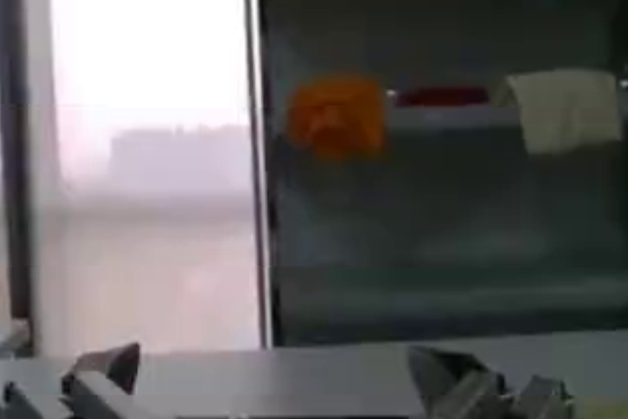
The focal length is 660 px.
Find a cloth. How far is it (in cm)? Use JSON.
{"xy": [567, 98], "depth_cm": 125.6}
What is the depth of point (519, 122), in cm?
126.7
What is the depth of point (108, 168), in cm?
186.1
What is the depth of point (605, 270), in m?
1.413
